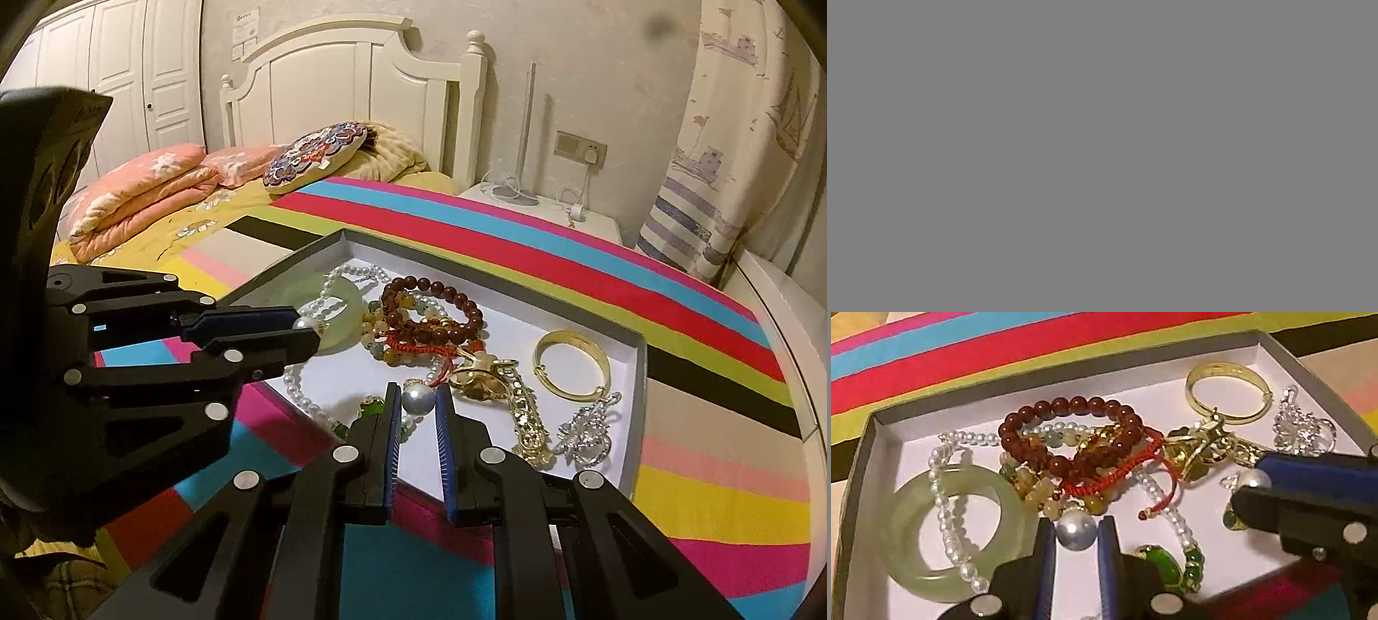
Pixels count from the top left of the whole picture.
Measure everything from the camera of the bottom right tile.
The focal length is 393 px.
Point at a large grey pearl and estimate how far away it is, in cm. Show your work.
Pixel: (1076, 530)
Endpoints: (1076, 511), (1076, 551)
Size in the image = 551 - 511 = 40 px
True size ≈ 1.3 cm
Distance from the camera = focal length * true size / size in the image = 393 * 1.3 / 40 = 12.8 cm
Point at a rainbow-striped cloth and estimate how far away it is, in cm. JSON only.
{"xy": [1016, 326], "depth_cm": 37.9}
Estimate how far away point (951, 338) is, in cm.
37.6
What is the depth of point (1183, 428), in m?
0.22
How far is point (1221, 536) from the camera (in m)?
0.18
